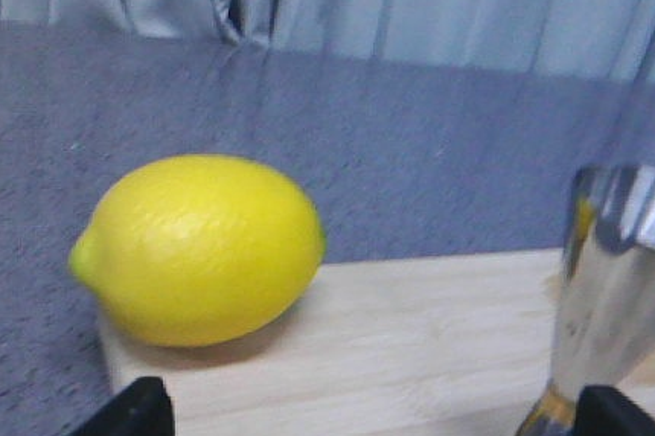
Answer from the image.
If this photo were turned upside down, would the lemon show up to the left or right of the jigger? right
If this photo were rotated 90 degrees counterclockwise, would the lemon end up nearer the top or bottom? bottom
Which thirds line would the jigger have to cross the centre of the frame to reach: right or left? left
